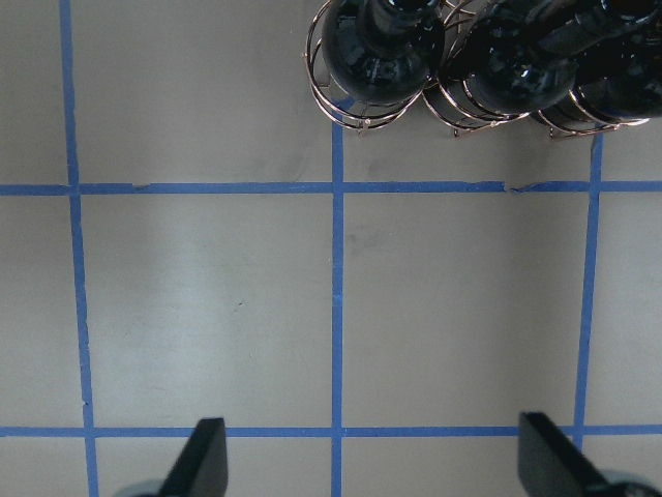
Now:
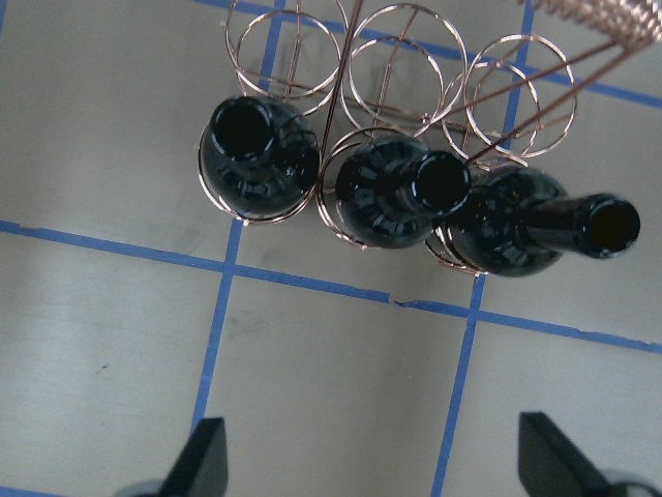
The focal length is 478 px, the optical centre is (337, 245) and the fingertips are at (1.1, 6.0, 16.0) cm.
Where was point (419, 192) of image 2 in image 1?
[607, 7]
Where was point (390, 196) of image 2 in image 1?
[535, 46]
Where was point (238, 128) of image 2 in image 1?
out of view
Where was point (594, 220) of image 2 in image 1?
out of view
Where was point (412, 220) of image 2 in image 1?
[557, 69]
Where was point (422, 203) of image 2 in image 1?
[612, 16]
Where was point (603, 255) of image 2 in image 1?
out of view
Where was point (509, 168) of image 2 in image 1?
out of view
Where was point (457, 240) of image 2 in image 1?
[591, 96]
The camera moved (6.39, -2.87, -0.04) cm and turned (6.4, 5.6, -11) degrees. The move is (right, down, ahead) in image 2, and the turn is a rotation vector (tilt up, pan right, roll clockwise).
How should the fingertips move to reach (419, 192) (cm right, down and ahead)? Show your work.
Same point in image 1: (607, 7)
Lens distortion: small
With the camera's turn undone = (607, 7) rotated by (-6.4, -5.6, 11) degrees = (571, 126)
Shift in x = 571 - 419 = 152 px
Pixels from centre = 571 - 337 = 234 px
Depth = (focal length * move right - pixels from centre * move ahead) / shift = (478 * 6.39 - 234 * (-0.04)) / 152 = (3054.42 - (-9.36)) / 152 = 3063.78 / 152 = 20.2 cm
Right of the camera = (x - centre x) * depth / focal length = (419 - 337) * 20.2 / 478 = 3.5 cm
Down from the camera = (y - centre y) * depth / focal length = (192 - 245) * 20.2 / 478 = -2.2 cm
Offset = (right, down, depth) - fingertips = (3.5, -2.2, 20.2) - (1.1, 6.0, 16.0) = (2.4, -8.2, 4.2) cm
Between the fingers? no
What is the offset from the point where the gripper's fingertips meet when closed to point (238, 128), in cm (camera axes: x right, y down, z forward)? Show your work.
Same point in image 1: out of view, so can't triangulate
Depth ≈ 19.2 cm
Right of the camera = (x - centre x) * depth / focal length = (238 - 337) * 19.2 / 478 = -4.0 cm
Down from the camera = (y - centre y) * depth / focal length = (128 - 245) * 19.2 / 478 = -4.7 cm
Offset = (right, down, depth) - fingertips = (-4.0, -4.7, 19.2) - (1.1, 6.0, 16.0) = (-5.1, -10.7, 3.2) cm
Between the fingers? no
